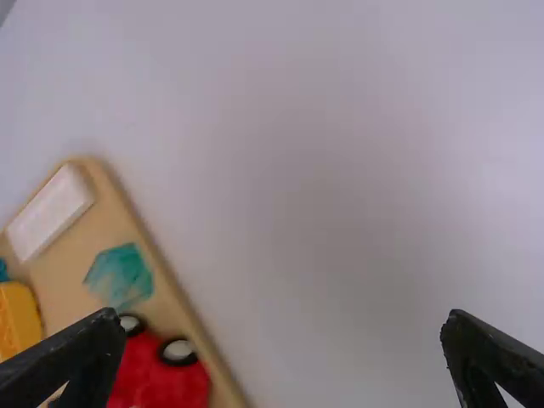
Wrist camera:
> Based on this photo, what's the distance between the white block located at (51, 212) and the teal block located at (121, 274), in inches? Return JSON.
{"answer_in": 3.3}
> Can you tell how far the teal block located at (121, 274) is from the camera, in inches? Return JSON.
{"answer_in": 8.2}
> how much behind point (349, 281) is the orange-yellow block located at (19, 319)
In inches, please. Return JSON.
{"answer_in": 3.7}
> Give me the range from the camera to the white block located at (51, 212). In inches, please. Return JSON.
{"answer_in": 9.5}
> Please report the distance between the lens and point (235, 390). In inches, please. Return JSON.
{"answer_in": 8.3}
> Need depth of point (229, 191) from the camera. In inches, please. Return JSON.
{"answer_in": 7.9}
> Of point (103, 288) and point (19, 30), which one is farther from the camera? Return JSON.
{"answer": "point (19, 30)"}
